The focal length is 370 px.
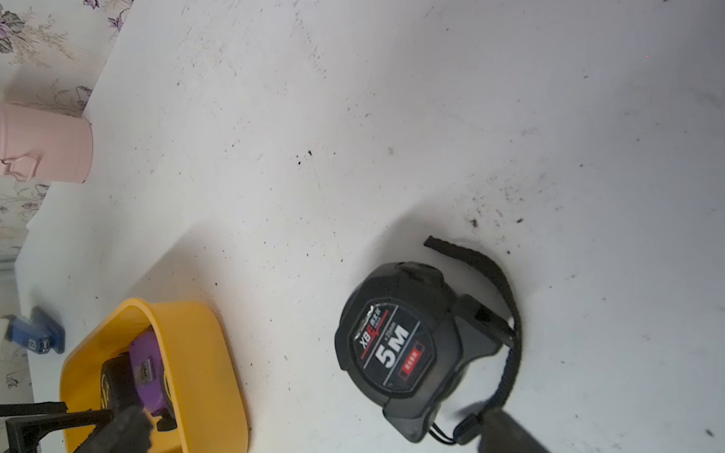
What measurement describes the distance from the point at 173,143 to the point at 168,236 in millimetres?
91

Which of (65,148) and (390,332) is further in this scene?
(65,148)

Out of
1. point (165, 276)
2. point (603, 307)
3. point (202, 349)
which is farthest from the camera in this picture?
point (165, 276)

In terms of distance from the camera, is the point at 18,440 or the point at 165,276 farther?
the point at 165,276

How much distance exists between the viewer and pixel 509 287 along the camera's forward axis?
19.1 cm

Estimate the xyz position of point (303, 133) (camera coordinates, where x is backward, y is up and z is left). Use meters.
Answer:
(-0.266, 0.064, 0.045)

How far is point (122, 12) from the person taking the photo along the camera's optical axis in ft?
1.450

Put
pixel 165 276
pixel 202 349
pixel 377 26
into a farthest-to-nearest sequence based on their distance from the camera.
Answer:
pixel 165 276 → pixel 202 349 → pixel 377 26

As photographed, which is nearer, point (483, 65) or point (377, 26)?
point (483, 65)

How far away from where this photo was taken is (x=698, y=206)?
164mm

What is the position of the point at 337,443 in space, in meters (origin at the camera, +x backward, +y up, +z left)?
(-0.248, -0.136, 0.018)

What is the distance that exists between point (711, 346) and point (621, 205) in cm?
5.7

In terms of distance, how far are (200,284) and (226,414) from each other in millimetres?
112

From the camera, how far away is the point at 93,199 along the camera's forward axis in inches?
18.06

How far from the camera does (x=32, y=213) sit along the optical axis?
627 mm

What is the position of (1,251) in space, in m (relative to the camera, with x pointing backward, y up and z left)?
(-0.652, -0.050, 0.749)

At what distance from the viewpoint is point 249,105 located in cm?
29.5

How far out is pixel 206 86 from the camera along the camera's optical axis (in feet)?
1.073

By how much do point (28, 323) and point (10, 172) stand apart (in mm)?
265

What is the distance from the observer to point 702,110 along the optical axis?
0.164 m

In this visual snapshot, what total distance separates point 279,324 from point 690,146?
24.3 cm

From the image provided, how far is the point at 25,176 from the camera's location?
0.414m

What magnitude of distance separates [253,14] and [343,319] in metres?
0.248
